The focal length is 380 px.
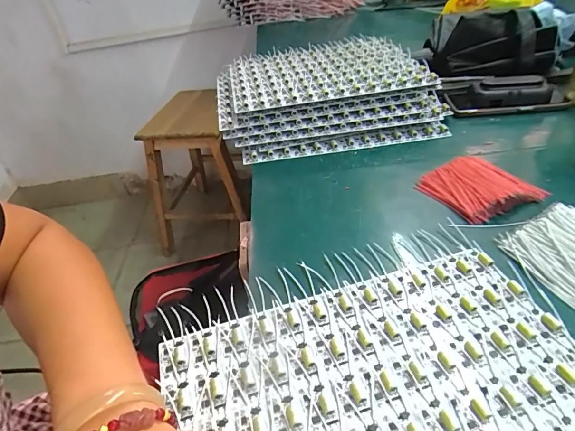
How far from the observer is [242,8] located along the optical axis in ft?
3.61

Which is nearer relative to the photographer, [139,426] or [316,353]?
[139,426]

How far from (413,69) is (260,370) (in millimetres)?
487

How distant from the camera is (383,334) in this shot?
28.8 centimetres

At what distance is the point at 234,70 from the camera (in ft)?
2.16

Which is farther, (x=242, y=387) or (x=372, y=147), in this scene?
(x=372, y=147)

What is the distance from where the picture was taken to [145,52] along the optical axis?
4.593 ft

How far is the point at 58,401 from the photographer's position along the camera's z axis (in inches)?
8.39

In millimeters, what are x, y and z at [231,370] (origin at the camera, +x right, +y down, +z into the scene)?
(-41, 114, 277)

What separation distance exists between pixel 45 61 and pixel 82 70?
13.3cm

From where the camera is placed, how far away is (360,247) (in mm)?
366

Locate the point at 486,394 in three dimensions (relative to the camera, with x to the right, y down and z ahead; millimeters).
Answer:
(131, 118, 248)

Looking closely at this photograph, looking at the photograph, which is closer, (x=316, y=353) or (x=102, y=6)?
(x=316, y=353)

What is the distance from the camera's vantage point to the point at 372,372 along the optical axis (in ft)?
0.87

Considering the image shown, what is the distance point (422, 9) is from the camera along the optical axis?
968 mm

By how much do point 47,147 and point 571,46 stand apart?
180.5cm

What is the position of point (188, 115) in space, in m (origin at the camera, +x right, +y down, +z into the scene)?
(-0.380, -0.386, 1.451)

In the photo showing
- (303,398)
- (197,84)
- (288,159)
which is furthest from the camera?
(197,84)

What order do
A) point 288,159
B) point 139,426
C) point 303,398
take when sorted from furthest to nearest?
point 288,159 → point 303,398 → point 139,426

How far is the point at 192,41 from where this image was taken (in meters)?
1.26

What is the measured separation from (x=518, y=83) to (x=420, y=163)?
0.670ft

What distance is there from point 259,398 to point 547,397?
18.7cm

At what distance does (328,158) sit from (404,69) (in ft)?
0.65
